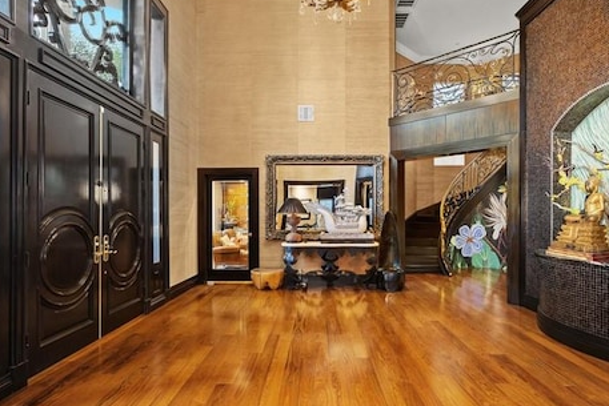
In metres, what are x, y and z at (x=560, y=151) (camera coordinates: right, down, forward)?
(3.18, -0.65, 4.89)

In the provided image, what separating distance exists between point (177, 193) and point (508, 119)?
526 cm

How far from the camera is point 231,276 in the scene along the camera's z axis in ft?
24.2

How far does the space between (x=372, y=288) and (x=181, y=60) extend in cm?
502

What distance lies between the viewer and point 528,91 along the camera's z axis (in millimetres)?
5512

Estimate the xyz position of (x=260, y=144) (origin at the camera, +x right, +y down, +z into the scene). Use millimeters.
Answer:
(-826, -1103, 7475)

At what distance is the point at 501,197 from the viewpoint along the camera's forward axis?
8.58 m

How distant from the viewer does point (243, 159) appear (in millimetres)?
7474

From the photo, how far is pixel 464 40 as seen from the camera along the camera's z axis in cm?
1018

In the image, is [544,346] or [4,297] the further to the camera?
[544,346]

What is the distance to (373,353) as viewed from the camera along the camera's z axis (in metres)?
3.64

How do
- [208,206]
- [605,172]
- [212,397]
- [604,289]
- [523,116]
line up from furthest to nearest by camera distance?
[208,206]
[523,116]
[605,172]
[604,289]
[212,397]

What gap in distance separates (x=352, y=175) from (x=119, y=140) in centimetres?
418

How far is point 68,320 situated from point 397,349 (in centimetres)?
305

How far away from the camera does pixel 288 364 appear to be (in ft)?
11.2

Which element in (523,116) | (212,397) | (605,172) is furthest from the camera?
(523,116)

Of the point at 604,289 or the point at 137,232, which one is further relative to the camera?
the point at 137,232

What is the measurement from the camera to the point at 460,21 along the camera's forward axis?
9.24 metres

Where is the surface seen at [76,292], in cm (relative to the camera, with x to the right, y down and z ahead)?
(-213, 83, 375)

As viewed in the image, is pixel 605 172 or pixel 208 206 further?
pixel 208 206

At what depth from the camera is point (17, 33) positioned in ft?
9.94

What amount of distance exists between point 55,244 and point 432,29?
9367 millimetres

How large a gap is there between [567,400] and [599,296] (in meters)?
1.36
